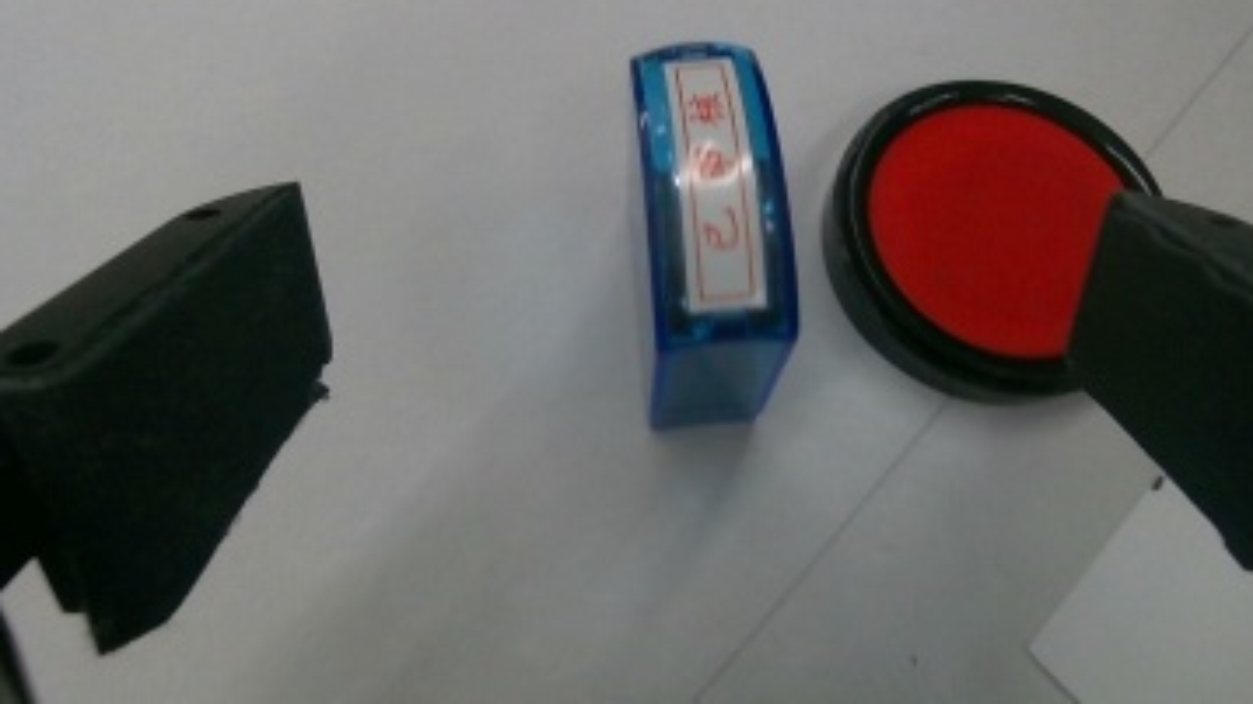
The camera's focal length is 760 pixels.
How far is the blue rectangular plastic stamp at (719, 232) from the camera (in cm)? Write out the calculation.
True span: about 2.0 cm
Opposite edges: (645, 237), (788, 228)
Span in pixels = sqrt((788 - 645)^2 + (237 - 228)^2) = 143 px
Distance from the camera = focal length * true span / span in pixels = 760 * 2.0 / 143 = 10.6 cm
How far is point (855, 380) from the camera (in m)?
0.150
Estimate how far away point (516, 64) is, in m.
0.176
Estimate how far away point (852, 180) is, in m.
0.152
